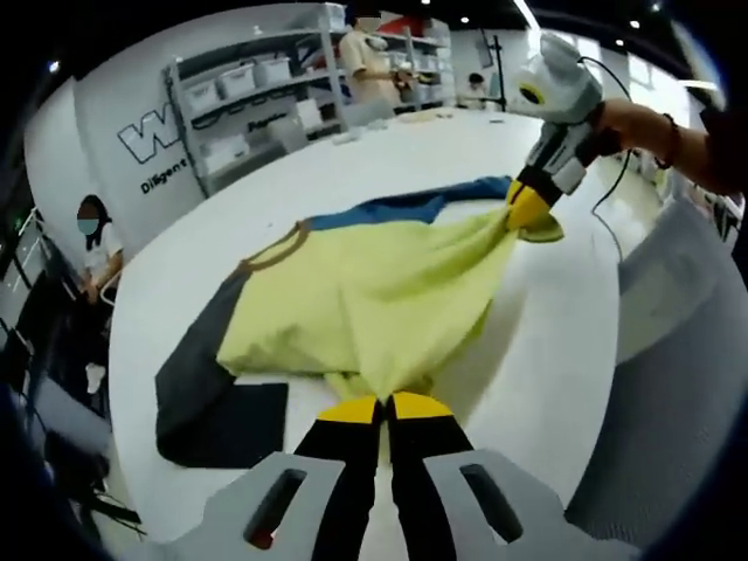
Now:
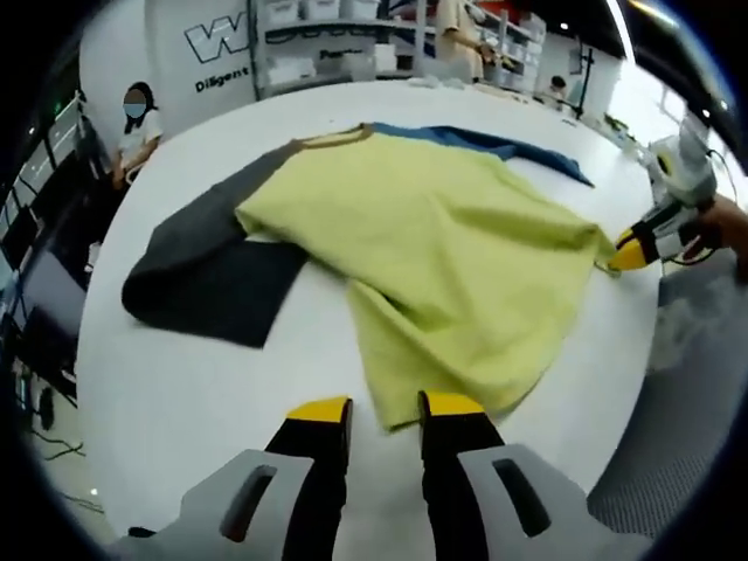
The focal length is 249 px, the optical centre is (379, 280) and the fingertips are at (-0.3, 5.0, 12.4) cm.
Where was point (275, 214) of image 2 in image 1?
[249, 350]
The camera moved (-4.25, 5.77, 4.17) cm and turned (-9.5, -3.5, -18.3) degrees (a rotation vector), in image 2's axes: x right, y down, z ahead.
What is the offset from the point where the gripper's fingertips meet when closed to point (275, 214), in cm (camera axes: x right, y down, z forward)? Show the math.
Same point in image 1: (249, 350)
Lens distortion: too large to triangulate
Estimated depth ~ 19.4 cm
Right of the camera ~ -8.9 cm
Down from the camera ~ -5.6 cm
Offset = (right, down, depth) - fingertips = (-8.9, -5.6, 19.4) - (-0.3, 5.0, 12.4) = (-8.6, -10.6, 7.0) cm
Between the fingers? no
